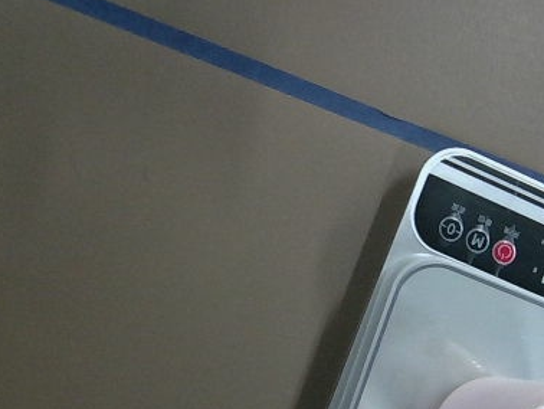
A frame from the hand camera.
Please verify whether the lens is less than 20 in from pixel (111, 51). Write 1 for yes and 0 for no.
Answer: 1
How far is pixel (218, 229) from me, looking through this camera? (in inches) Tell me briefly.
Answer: Approximately 12.9 in.
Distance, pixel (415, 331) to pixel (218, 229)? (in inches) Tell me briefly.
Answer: About 4.2 in apart.
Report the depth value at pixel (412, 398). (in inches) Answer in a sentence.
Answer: I'd say 11.8 in.
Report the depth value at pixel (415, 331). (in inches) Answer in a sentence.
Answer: It's about 11.9 in away.
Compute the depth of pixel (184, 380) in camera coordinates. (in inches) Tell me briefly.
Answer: Depth: 12.6 in.
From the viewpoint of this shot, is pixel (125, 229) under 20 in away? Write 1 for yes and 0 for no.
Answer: 1
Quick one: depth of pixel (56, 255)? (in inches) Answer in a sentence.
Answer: The depth is 12.6 in.
